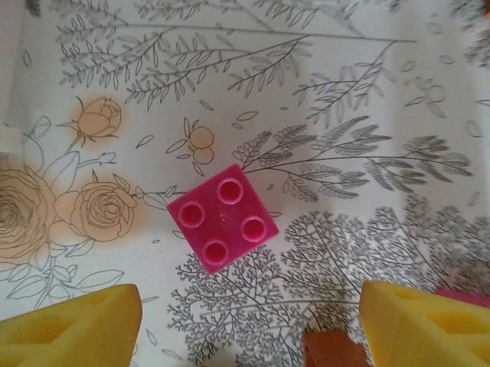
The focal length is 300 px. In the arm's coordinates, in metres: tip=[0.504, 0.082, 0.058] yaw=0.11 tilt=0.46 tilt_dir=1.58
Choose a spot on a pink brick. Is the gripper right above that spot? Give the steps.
Pink brick: pixel (222, 217)
Spot straight below the gripper: (245, 265)
Error right in the picture ≈ -0.010 m
Error up in the picture ≈ 0.023 m
Picture right, in the arm's axes = (cos(yaw), sin(yaw)) = (cos(0.11), sin(0.11)) = (0.994, 0.110)
Picture up, in the arm's axes = (-sin(yaw), cos(yaw)) = (-0.110, 0.994)
Move = error right × picture right + error up × picture up = -0.010 × (0.994, 0.110) + 0.023 × (-0.110, 0.994) = (-0.012, 0.022) m
Goal = tip + move = (0.504, 0.082) + (-0.012, 0.022) = (0.492, 0.104) m
Distance to move = √((-0.012)² + 0.022²) = 0.025 m
Lined up (within 0.02 m)? 0.025 ≥ 0.02, so no
